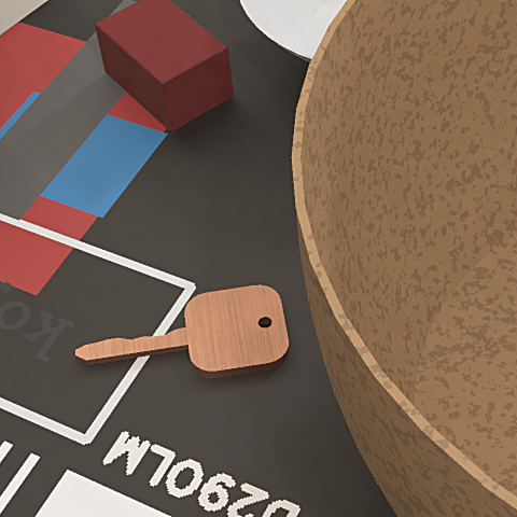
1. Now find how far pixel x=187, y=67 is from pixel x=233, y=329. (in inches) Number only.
3.7
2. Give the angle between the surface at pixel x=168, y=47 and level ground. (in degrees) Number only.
0
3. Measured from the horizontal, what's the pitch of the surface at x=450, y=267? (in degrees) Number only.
61
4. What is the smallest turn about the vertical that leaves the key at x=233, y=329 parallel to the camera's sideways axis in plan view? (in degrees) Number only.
8
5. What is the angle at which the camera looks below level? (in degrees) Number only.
50
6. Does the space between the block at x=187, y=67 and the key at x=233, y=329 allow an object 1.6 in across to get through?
Yes.
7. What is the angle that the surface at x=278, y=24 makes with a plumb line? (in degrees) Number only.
45
